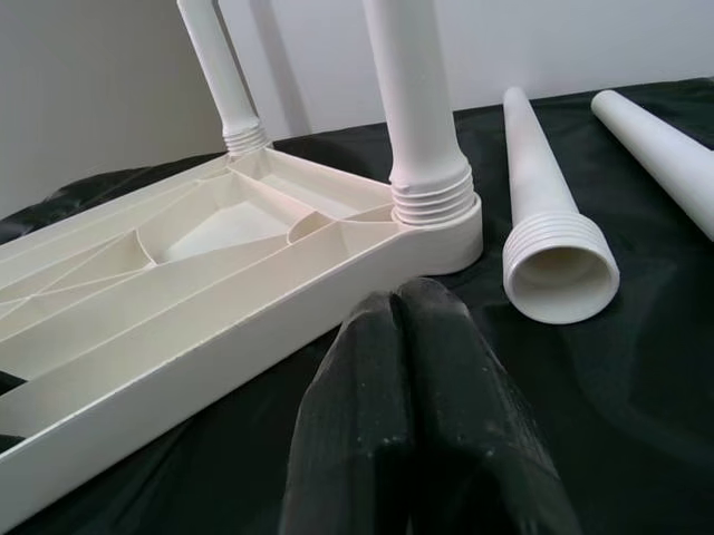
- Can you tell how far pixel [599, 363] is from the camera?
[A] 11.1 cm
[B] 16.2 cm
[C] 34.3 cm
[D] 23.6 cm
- [B] 16.2 cm
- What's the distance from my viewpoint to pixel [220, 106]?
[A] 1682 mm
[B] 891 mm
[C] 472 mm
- [C] 472 mm
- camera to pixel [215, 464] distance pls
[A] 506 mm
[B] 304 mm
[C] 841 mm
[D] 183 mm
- [D] 183 mm
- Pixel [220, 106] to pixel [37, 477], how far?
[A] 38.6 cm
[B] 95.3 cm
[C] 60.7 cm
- [A] 38.6 cm
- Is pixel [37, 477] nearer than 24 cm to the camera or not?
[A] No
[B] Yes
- [B] Yes
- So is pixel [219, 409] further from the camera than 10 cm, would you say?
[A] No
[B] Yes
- [B] Yes
